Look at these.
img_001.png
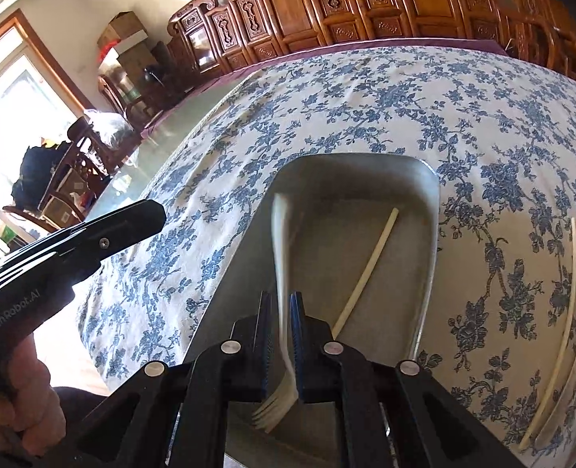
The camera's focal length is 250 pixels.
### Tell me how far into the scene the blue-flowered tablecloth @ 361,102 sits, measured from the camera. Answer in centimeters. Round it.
31 centimeters

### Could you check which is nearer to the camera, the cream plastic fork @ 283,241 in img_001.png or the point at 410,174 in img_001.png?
the point at 410,174 in img_001.png

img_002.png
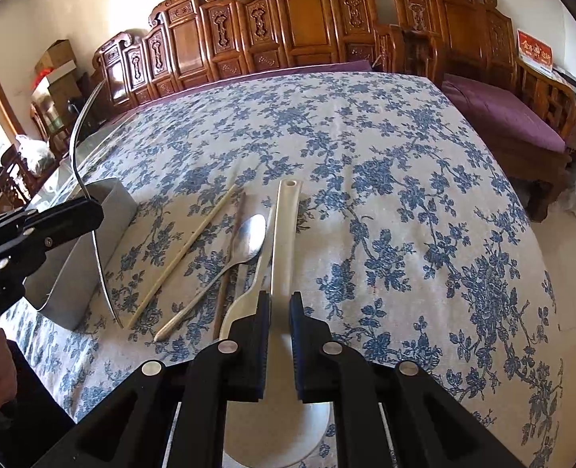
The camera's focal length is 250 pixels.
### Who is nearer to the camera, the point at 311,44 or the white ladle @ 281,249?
the white ladle @ 281,249

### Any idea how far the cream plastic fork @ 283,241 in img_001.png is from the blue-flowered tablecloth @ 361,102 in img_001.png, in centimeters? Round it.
26 centimeters

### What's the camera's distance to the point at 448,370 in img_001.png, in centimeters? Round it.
11 centimeters

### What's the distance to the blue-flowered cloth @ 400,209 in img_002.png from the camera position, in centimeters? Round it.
22 centimeters

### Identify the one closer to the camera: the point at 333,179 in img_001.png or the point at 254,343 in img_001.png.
the point at 254,343 in img_001.png

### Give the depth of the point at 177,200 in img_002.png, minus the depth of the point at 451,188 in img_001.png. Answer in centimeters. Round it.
11 centimeters

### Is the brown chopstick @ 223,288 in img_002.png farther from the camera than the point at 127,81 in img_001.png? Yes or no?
no

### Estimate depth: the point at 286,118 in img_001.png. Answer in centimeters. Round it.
35 centimeters

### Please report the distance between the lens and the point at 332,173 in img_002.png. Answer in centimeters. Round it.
27 centimeters

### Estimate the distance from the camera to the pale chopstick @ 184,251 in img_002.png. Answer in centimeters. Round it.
23 centimeters

